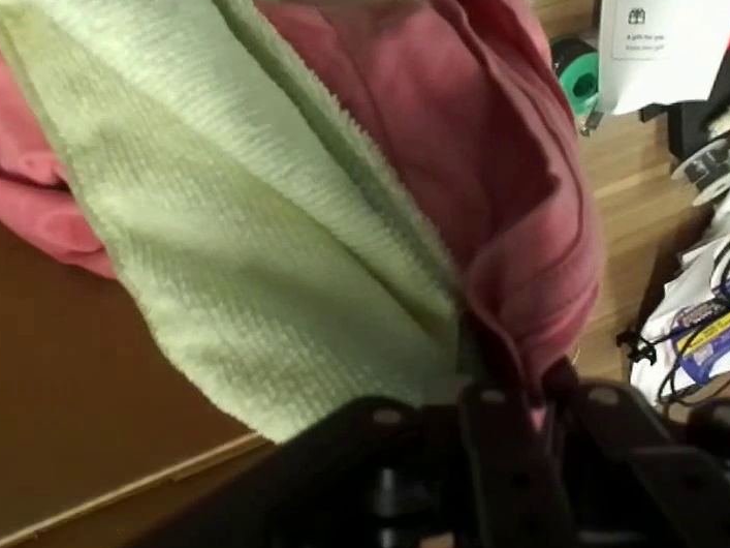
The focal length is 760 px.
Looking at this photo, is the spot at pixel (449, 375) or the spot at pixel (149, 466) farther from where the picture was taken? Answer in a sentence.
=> The spot at pixel (149, 466) is farther.
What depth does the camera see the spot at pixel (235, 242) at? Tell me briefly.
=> Maybe 16.1 cm.
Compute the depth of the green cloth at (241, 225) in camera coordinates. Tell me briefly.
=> 16.1 cm.
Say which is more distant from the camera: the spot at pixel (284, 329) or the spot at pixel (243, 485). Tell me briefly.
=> The spot at pixel (284, 329).
